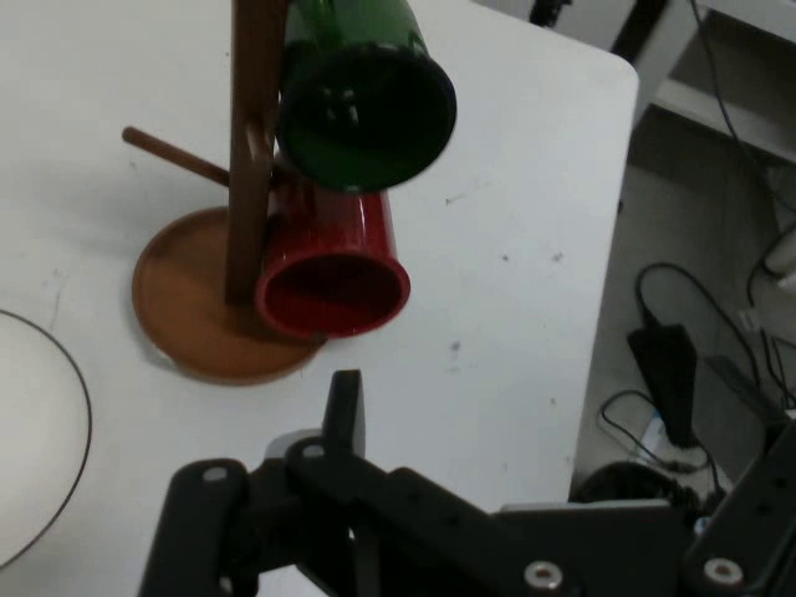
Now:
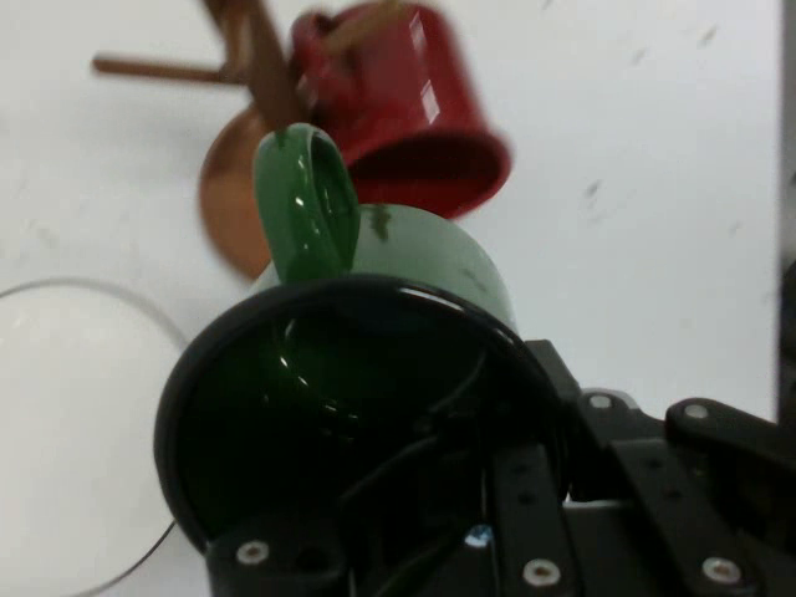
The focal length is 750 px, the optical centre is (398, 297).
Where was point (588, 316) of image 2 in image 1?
[434, 443]
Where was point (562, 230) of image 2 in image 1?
[426, 372]
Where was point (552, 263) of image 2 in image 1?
[414, 395]
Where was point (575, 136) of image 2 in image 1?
[448, 305]
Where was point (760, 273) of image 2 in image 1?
[565, 439]
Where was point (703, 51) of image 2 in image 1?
[548, 272]
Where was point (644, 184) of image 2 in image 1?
[492, 354]
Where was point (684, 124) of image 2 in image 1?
[527, 319]
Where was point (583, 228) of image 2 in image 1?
[442, 374]
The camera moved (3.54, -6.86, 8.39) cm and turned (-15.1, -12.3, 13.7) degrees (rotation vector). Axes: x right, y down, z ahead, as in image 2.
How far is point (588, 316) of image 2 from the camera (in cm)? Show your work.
In image 1: (434, 443)
Lens distortion: small
Corrected for the turn = (434, 443) rotated by (15.1, 12.3, -13.7) degrees = (608, 214)
Shift in y = 214 - 316 = -102 px
Pixels from centre = 214 - 297 = -83 px
Depth = (focal length · move down - pixels from centre · move ahead) / shift = (750 · (-6.86) - (-83) · 8.39) / (-102) = (-5145 - (-696.37)) / (-102) = -4448.63 / (-102) = 43.6 cm
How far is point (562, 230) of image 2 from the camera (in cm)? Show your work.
In image 1: (426, 372)
Lens distortion: small
Corrected for the turn = (426, 372) rotated by (15.1, 12.3, -13.7) degrees = (585, 144)
Shift in y = 144 - 230 = -86 px
Pixels from centre = 144 - 297 = -153 px
Depth = (focal length · move down - pixels from centre · move ahead) / shift = (750 · (-6.86) - (-153) · 8.39) / (-86) = (-5145 - (-1283.67)) / (-86) = -3861.33 / (-86) = 44.9 cm
